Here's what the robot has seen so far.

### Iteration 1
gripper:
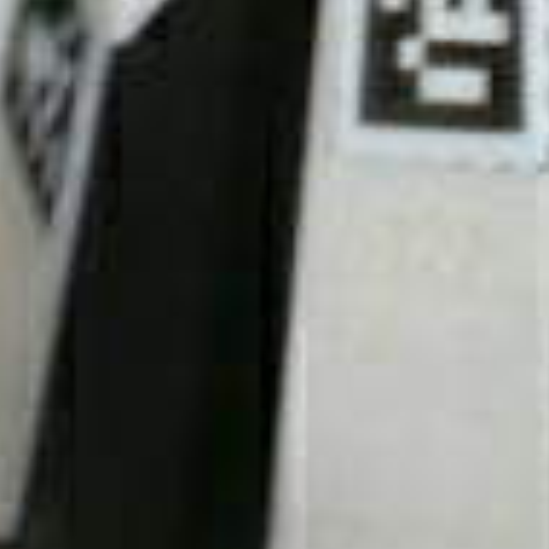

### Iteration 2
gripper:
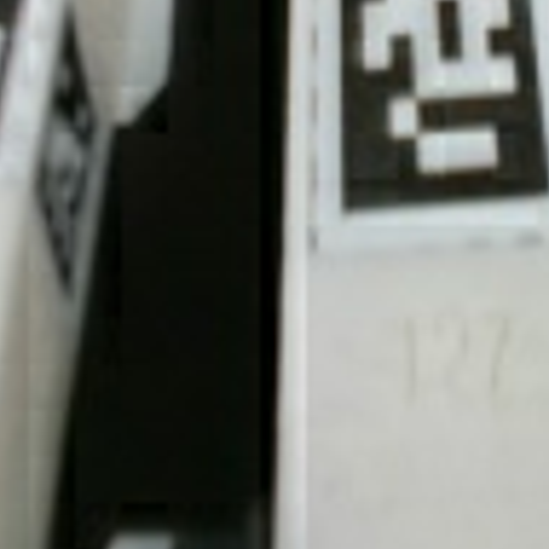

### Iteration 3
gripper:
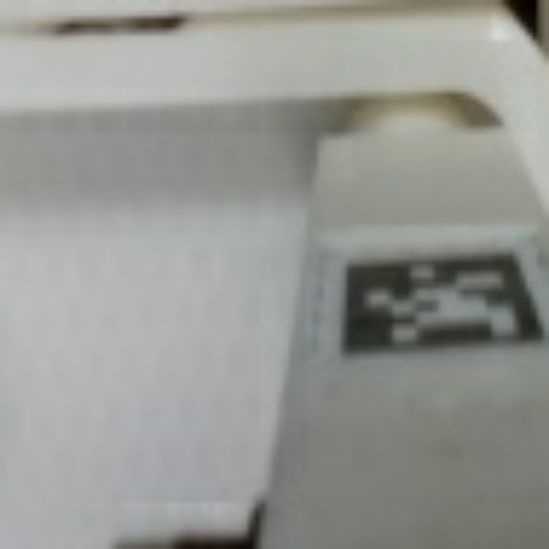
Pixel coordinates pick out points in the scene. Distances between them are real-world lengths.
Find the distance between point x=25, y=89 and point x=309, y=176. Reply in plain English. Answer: approx 51 millimetres
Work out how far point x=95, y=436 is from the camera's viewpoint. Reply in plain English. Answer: Depth: 187 millimetres.
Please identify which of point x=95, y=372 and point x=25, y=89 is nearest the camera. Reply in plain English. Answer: Should be point x=25, y=89.
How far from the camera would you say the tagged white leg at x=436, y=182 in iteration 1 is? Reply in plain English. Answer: Around 101 millimetres.
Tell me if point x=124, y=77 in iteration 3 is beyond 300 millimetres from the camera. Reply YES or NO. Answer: NO
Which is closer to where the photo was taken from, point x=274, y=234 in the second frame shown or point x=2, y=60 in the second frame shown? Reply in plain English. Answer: Point x=2, y=60 in the second frame shown is nearer.
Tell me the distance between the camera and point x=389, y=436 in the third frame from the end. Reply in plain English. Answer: Roughly 94 millimetres from the viewpoint.
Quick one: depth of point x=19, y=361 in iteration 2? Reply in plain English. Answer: Estimated at 135 millimetres.
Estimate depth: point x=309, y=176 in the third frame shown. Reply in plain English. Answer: Estimated at 175 millimetres.
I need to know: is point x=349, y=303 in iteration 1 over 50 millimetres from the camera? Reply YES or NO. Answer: YES
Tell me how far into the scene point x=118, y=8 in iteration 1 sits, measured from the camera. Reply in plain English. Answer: The depth is 150 millimetres.
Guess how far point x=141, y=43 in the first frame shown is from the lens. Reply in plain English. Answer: Somewhere near 151 millimetres.
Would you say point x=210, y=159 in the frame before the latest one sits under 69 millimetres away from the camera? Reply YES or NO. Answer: NO
